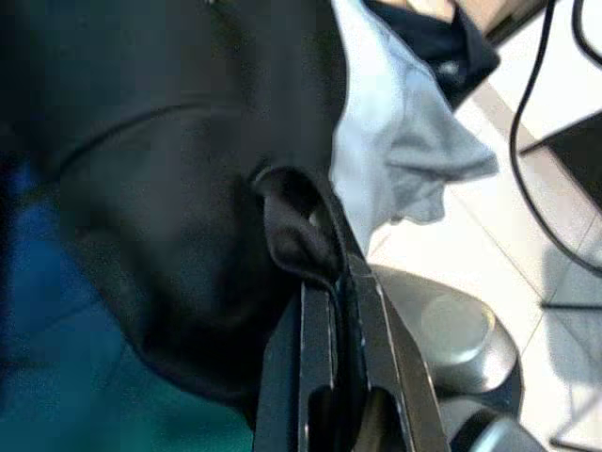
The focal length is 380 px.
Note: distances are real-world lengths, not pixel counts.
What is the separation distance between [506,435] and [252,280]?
22.4cm

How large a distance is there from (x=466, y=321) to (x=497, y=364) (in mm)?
38

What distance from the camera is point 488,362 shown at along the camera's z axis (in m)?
0.30

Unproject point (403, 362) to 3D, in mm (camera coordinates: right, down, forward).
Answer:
(17, 24, 67)

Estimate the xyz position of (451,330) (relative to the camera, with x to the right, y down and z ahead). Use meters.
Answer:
(0.118, 0.084, 0.306)

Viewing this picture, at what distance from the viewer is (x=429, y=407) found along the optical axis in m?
0.06

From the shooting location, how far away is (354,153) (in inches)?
6.01

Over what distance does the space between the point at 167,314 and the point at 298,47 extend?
0.304 ft

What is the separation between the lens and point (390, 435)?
61 millimetres

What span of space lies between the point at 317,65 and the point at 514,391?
0.30 m

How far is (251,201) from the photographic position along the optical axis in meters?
0.10

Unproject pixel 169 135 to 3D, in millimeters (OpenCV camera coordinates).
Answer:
(-31, -21, 89)

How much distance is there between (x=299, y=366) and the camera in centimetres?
6.5

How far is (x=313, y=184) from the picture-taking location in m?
0.10

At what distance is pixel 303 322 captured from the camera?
0.07 meters

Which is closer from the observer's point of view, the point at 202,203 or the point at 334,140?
the point at 202,203

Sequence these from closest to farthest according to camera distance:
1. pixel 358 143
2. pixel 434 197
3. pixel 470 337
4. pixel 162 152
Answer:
pixel 162 152 < pixel 358 143 < pixel 434 197 < pixel 470 337

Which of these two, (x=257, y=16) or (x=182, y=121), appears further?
(x=257, y=16)

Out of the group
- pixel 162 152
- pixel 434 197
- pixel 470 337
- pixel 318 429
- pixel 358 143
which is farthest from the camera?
pixel 470 337

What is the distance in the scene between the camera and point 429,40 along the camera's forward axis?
10.80 inches

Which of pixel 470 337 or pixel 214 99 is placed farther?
pixel 470 337

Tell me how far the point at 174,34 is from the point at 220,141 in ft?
0.09

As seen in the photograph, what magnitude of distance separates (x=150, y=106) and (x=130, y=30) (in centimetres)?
1.9
